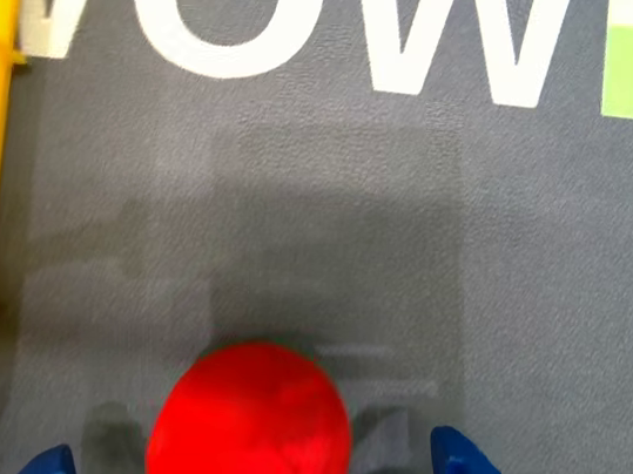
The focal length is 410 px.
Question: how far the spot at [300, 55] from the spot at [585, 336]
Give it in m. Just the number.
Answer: 0.114

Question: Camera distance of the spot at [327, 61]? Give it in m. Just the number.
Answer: 0.118

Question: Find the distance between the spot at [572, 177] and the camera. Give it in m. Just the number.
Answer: 0.118

